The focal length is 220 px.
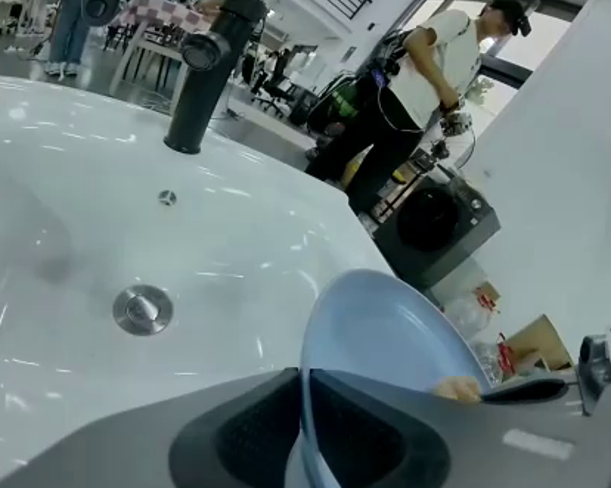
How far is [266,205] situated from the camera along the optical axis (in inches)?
10.08

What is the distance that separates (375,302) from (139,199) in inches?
8.43

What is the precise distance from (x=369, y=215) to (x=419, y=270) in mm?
940

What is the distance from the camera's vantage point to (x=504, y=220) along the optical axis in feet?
5.480

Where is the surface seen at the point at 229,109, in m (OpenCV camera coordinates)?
(-0.863, -1.567, 2.333)

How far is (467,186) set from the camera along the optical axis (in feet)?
4.499

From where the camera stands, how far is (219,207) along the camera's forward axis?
0.209 meters

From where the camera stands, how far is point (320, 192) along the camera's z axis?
37.5 cm

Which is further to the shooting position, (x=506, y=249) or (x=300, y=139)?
(x=300, y=139)

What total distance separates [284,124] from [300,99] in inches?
53.99

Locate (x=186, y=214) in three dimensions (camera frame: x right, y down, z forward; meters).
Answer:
(-0.102, -0.027, 0.179)

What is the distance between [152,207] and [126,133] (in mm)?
119

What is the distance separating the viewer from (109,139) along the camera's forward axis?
0.568ft

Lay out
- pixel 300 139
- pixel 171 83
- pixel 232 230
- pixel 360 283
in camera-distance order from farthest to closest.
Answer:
pixel 300 139
pixel 171 83
pixel 232 230
pixel 360 283

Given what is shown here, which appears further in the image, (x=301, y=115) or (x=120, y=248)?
(x=301, y=115)

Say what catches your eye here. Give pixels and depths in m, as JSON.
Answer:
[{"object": "plate", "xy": [381, 333], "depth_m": 0.178}]

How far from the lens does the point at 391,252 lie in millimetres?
1776

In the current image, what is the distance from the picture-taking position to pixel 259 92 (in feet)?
11.666
